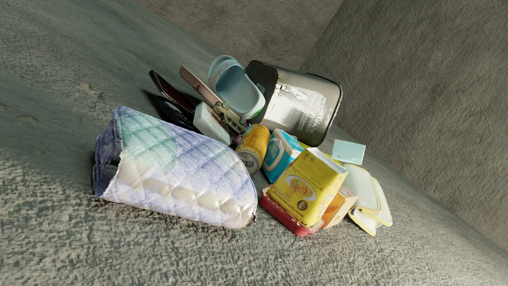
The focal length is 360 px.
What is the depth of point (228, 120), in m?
0.79
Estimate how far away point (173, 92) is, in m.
0.80
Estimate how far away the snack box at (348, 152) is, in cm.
94.5
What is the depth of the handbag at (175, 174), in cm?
45.7
